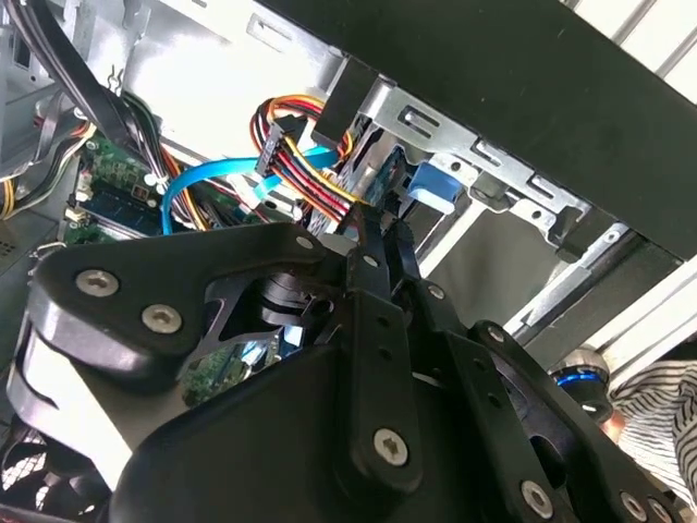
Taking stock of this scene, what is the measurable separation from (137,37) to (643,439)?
3.053 ft

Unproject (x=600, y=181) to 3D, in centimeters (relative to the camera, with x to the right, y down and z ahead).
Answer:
(7.6, -2.3, 12.8)

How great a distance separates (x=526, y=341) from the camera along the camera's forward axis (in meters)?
0.17

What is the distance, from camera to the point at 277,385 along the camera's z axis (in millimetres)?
73

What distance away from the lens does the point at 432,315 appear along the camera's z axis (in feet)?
0.37

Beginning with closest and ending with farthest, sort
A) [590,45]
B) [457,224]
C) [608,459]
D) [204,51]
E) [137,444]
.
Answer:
1. [137,444]
2. [608,459]
3. [590,45]
4. [457,224]
5. [204,51]

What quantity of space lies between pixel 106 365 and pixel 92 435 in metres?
0.01

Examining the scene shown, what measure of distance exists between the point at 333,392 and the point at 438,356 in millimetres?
33

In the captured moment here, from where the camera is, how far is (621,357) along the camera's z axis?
1.390ft

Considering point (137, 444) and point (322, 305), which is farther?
point (322, 305)

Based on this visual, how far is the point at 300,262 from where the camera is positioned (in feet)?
0.35

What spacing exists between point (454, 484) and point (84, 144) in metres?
0.32

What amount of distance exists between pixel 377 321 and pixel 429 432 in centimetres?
2.3

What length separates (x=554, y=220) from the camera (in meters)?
0.15

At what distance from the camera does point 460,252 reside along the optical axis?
0.920 ft

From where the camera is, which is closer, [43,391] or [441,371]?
[43,391]

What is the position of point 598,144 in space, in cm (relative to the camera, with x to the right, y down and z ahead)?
(7.1, -3.3, 12.1)

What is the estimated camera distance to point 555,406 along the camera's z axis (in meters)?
0.10

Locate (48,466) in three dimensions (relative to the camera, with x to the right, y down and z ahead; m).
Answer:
(-0.226, 0.157, 0.323)

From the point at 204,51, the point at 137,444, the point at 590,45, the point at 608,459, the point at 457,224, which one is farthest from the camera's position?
the point at 204,51

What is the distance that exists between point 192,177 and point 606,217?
6.13 inches

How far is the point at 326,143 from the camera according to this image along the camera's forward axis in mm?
129
